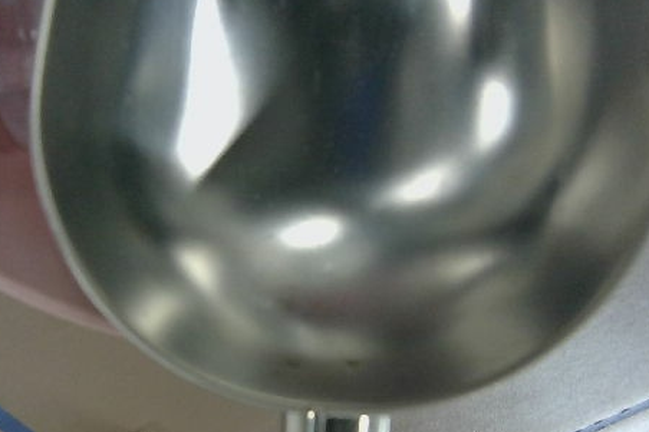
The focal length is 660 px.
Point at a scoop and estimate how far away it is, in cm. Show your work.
Position in the image: (355, 154)
Edge pixels: (68, 258), (626, 258)
Span in the image = 626 − 68 = 558 px
Real span ≈ 9.7 cm
Depth = focal length × real span ÷ span in the image = 660 × 9.7 ÷ 558 = 11.5 cm
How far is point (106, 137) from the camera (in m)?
0.122
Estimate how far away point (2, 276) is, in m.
0.141
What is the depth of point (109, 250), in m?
0.117
